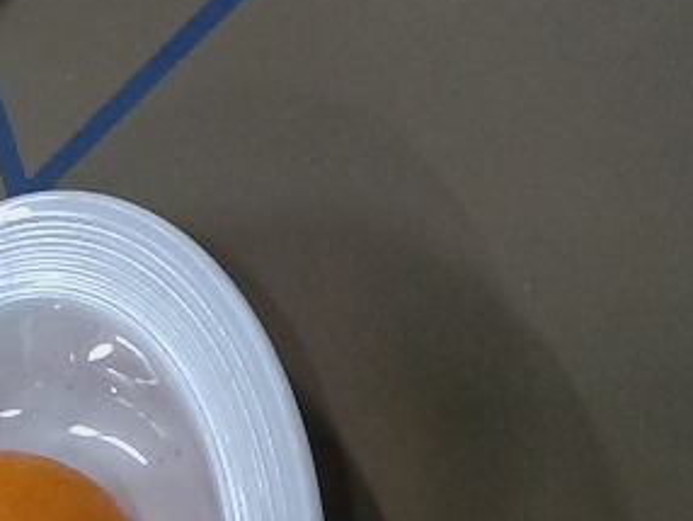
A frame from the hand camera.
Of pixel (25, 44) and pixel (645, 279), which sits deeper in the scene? Pixel (25, 44), it's more distant.
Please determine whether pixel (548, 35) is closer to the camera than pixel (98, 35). Yes
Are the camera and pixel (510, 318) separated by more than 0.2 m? Yes
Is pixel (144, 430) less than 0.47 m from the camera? Yes
